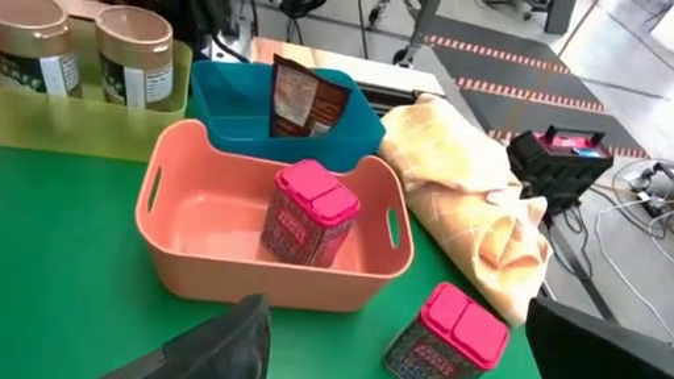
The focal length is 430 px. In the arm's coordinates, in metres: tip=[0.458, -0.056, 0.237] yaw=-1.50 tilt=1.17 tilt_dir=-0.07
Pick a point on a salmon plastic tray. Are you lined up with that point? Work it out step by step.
Salmon plastic tray: at (207, 186)
Where the gripper would land if lowered straight down: below the image
Offset right in the image ≈ -0.102 m
Offset up in the image ≈ 0.254 m
Image right, in the arm's axes = (cos(yaw), sin(yaw)) = (cos(-1.50), sin(-1.50)) = (0.071, -0.997)
Image up, in the arm's axes = (-sin(yaw), cos(yaw)) = (0.997, 0.071)
Move = offset right * image right + offset up * image up = -0.102 * (0.071, -0.997) + 0.254 * (0.997, 0.071) = (0.246, 0.120) m
New position = tip + move = (0.458, -0.056) + (0.246, 0.120) = (0.704, 0.064) m
Length of the move = sqrt(0.246^2 + 0.120^2) = 0.274 m
Lined up (within 0.02 m)? 0.274 >= 0.02, so no
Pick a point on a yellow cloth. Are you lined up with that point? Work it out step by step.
Yellow cloth: at (450, 163)
Where the gripper would land if lowered straight down: below the image
Offset right in the image ≈ 0.141 m
Offset up in the image ≈ 0.336 m
Image right, in the arm's axes = (cos(yaw), sin(yaw)) = (cos(-1.50), sin(-1.50)) = (0.071, -0.997)
Image up, in the arm's axes = (-sin(yaw), cos(yaw)) = (0.997, 0.071)
Move = offset right * image right + offset up * image up = 0.141 * (0.071, -0.997) + 0.336 * (0.997, 0.071) = (0.345, -0.117) m
New position = tip + move = (0.458, -0.056) + (0.345, -0.117) = (0.803, -0.173) m
Length of the move = sqrt(0.345^2 + (-0.117)^2) = 0.364 m
Lined up (within 0.02 m)? 0.364 >= 0.02, so no
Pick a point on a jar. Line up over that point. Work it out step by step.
Jar: at (134, 32)
Where the gripper would land if lowered straight down: below the image
Offset right in the image ≈ -0.187 m
Offset up in the image ≈ 0.318 m
Image right, in the arm's axes = (cos(yaw), sin(yaw)) = (cos(-1.50), sin(-1.50)) = (0.071, -0.997)
Image up, in the arm's axes = (-sin(yaw), cos(yaw)) = (0.997, 0.071)
Move = offset right * image right + offset up * image up = -0.187 * (0.071, -0.997) + 0.318 * (0.997, 0.071) = (0.304, 0.209) m
New position = tip + move = (0.458, -0.056) + (0.304, 0.209) = (0.762, 0.153) m
Length of the move = sqrt(0.304^2 + 0.209^2) = 0.369 m
Lined up before moving (within 0.02 m)? 0.369 >= 0.02, so no
